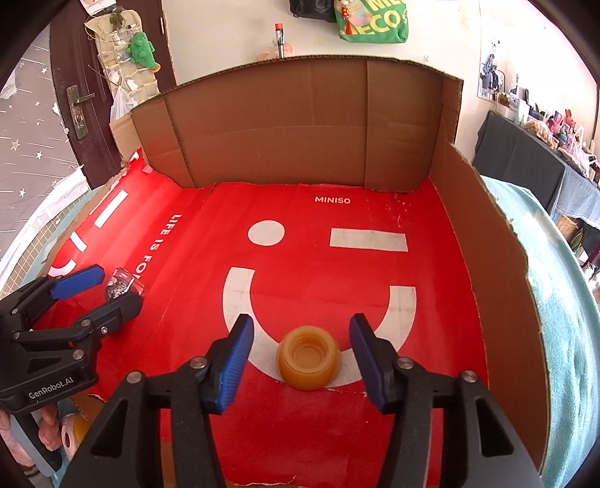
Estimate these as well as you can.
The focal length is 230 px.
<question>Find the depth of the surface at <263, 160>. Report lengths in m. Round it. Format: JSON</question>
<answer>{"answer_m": 0.23}</answer>
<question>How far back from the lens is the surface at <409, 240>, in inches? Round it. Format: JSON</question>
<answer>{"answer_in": 7}</answer>
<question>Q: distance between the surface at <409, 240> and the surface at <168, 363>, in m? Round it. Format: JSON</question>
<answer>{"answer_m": 0.21}</answer>
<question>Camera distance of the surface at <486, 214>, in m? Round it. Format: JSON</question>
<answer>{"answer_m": 0.10}</answer>
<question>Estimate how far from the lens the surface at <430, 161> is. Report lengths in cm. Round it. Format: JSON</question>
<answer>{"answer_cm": 19}</answer>
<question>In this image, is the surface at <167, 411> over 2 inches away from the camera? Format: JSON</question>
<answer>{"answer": true}</answer>
